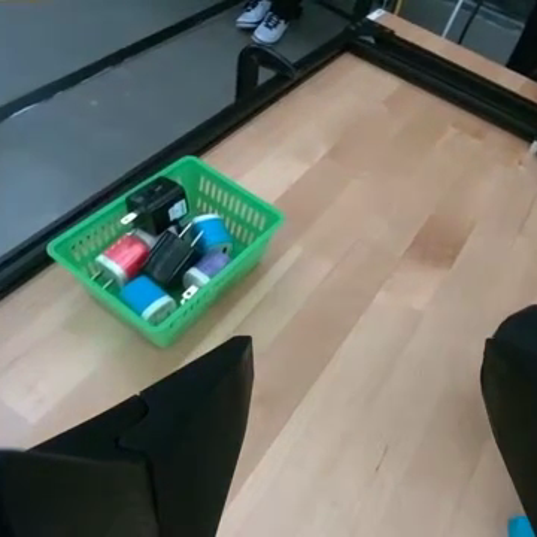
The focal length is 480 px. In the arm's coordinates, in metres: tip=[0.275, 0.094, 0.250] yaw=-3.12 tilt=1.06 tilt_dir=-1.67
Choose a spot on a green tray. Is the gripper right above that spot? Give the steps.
Green tray: at (218, 196)
Where the gripper would land: below the image
Offset right in the image ≈ -0.062 m
Offset up in the image ≈ 0.280 m
Image right, in the arm's axes = (cos(yaw), sin(yaw)) = (cos(-3.12), sin(-3.12)) = (-1.000, -0.022)
Image up, in the arm's axes = (-sin(yaw), cos(yaw)) = (0.022, -1.000)
Move = offset right * image right + offset up * image up = -0.062 * (-1.000, -0.022) + 0.280 * (0.022, -1.000) = (0.068, -0.279) m
New position = tip + move = (0.275, 0.094) + (0.068, -0.279) = (0.343, -0.185) m
Distance to move = sqrt(0.068^2 + (-0.279)^2) = 0.287 m
Lined up (within 0.02 m)? 0.287 >= 0.02, so no
